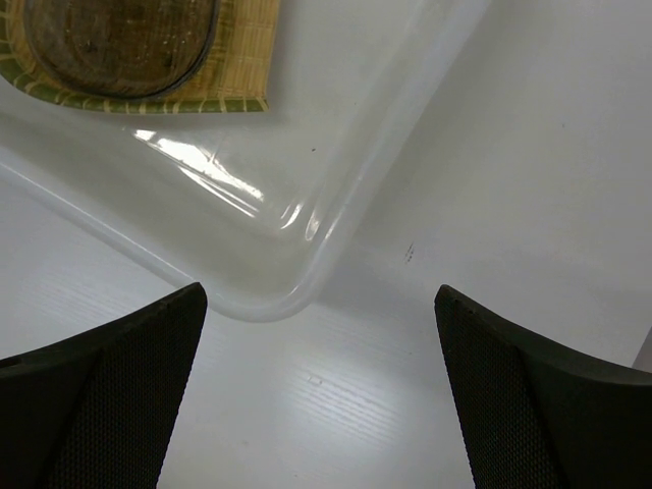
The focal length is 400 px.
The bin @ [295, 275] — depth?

around 21.8 cm

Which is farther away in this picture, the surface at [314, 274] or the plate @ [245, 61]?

the plate @ [245, 61]

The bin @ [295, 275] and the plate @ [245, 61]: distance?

around 17.8 cm

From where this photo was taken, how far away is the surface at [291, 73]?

around 32.8 cm

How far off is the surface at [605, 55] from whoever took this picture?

around 33.5 cm

